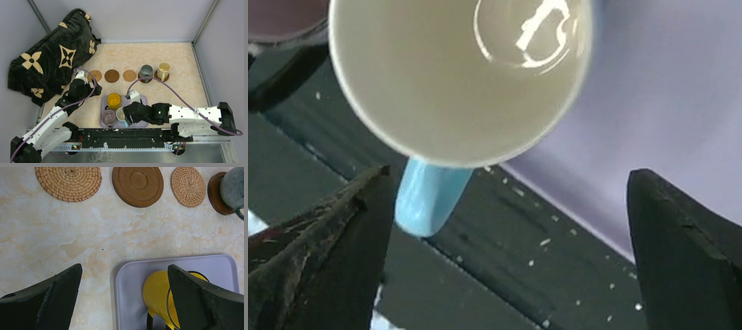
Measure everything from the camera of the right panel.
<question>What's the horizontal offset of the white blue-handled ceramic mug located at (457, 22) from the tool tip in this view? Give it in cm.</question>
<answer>2.6 to the left</answer>
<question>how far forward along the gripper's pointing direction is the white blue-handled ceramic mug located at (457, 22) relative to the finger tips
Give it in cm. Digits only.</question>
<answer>10.5</answer>
